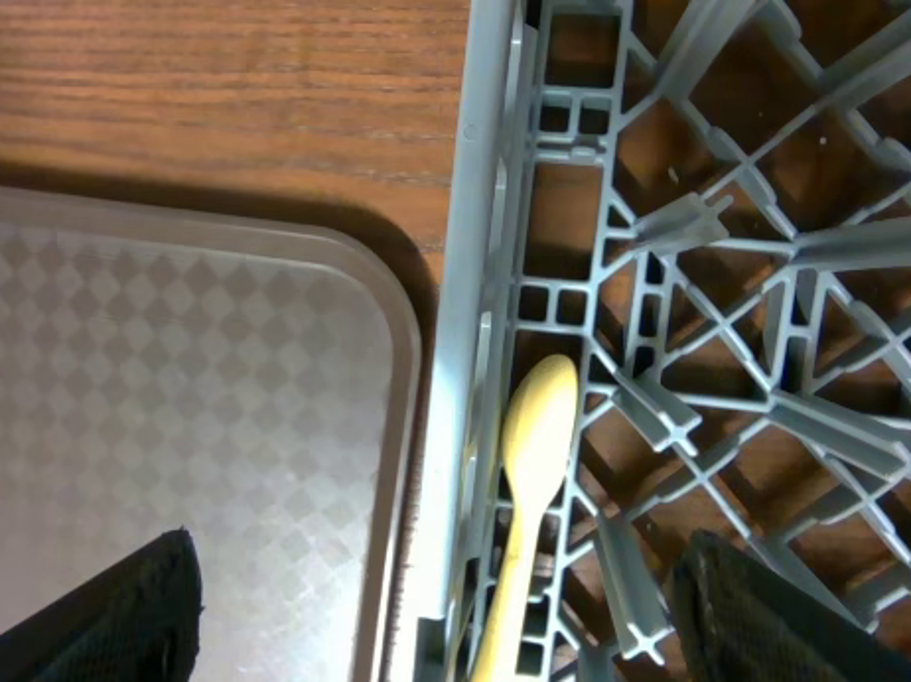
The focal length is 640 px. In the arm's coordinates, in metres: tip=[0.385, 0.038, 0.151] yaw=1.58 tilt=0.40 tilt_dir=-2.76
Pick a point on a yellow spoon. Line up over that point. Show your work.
Yellow spoon: pixel (539, 426)
Where the gripper would land: (468, 481)
Offset right in the image: about 0.018 m
Offset up in the image: about 0.003 m
Image right, in the arm's axes = (cos(yaw), sin(yaw)) = (cos(1.58), sin(1.58)) = (-0.009, 1.000)
Image up, in the arm's axes = (-sin(yaw), cos(yaw)) = (-1.000, -0.009)
Move = offset right * image right + offset up * image up = 0.018 * (-0.009, 1.000) + 0.003 * (-1.000, -0.009) = (-0.003, 0.018) m
Goal = tip + move = (0.385, 0.038) + (-0.003, 0.018) = (0.382, 0.056) m
Length of the move = sqrt((-0.003)^2 + 0.018^2) = 0.018 m
Lined up to begin with (within 0.02 m)? 0.018 < 0.02, so yes
